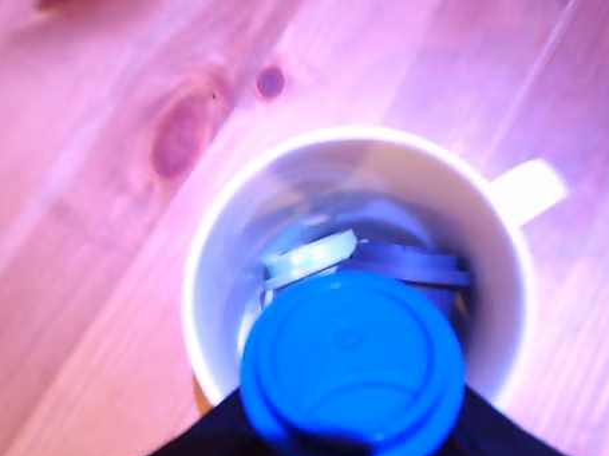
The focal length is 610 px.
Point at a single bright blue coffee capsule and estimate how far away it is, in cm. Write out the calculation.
Pixel: (352, 376)
Edges: (241, 375), (463, 375)
Apparent size = 463 − 241 = 222 px
Real size ≈ 3.1 cm
Depth = focal length × real size / apparent size = 610 × 3.1 / 222 = 8.5 cm
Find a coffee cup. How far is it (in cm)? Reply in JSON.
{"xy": [352, 182], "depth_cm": 17.7}
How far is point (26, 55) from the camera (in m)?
0.24
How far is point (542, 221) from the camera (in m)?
0.22
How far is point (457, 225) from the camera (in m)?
0.17
